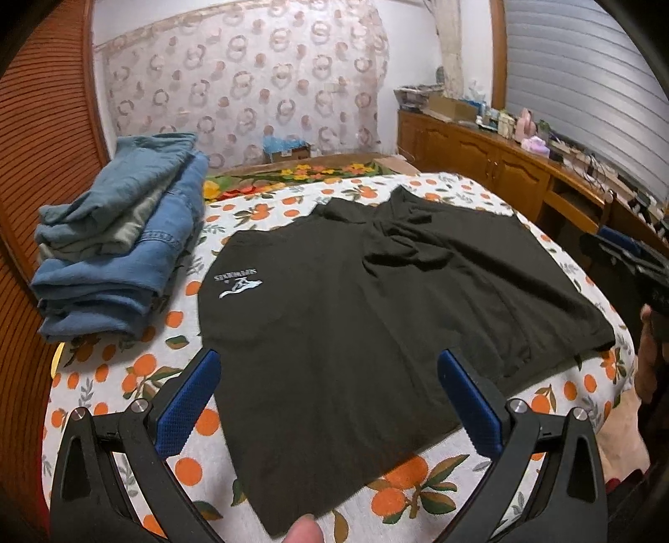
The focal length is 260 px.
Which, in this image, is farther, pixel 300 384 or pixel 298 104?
pixel 298 104

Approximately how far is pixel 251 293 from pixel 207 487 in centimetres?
16.0

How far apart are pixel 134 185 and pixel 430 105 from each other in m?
2.03

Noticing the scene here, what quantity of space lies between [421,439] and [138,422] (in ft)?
0.47

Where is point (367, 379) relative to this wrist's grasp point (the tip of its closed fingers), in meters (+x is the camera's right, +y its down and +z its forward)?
(0.026, 0.028, 0.026)

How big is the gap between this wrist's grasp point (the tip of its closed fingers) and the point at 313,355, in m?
0.05

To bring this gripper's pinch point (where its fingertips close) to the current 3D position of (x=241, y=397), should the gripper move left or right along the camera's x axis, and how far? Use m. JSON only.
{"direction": "left", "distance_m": 0.057}

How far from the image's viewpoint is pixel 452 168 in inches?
58.90

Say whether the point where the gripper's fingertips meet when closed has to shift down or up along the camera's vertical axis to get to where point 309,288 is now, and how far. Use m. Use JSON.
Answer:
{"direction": "up", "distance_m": 0.028}

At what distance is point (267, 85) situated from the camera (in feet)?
4.88

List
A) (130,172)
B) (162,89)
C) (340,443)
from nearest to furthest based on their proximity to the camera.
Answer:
(340,443) < (130,172) < (162,89)

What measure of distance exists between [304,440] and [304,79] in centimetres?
213.8

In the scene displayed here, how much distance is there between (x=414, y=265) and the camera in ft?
0.76

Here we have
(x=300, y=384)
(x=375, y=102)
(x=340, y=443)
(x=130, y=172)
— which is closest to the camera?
(x=340, y=443)

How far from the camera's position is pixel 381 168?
1237mm

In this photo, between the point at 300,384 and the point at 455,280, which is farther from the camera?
the point at 455,280

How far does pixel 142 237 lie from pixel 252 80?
1.94 metres

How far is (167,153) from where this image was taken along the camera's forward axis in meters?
0.24

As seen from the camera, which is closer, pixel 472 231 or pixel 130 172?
pixel 130 172

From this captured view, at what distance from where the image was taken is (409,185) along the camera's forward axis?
15.42 inches

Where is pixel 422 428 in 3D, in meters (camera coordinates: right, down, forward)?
(0.056, 0.088, 0.129)

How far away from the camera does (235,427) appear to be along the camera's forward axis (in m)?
0.14

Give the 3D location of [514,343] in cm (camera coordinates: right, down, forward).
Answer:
(14.9, 5.0, 16.3)

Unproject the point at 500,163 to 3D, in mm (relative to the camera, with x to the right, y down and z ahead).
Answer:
(956, -649, 1085)

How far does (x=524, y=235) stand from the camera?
0.28 m

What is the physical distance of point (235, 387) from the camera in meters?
0.16

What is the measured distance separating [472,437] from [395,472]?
76mm
